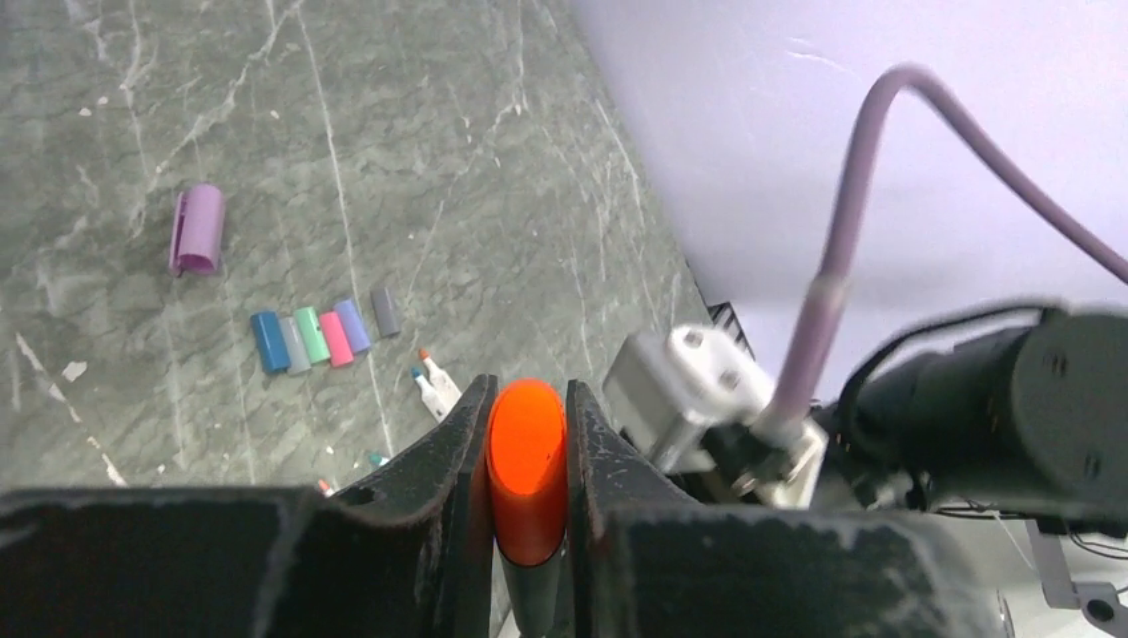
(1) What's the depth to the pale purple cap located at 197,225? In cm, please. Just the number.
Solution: 27.0
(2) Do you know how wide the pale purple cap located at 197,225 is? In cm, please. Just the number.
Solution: 2.1
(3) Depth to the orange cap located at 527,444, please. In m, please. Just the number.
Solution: 0.104
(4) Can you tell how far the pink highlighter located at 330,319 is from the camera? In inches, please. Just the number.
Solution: 12.7
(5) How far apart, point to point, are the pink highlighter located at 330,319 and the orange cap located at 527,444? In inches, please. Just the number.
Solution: 9.9
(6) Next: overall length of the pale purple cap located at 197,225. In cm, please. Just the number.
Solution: 4.2
